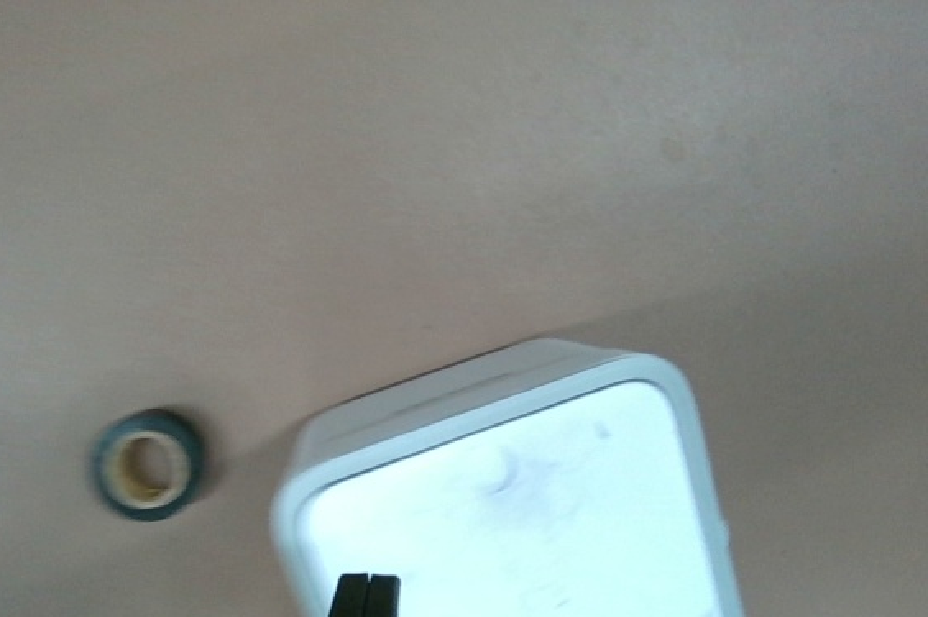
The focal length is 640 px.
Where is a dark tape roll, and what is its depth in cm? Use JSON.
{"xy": [130, 493], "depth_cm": 30.6}
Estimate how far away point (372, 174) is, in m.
0.302
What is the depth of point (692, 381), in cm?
33.9
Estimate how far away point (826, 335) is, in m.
0.343
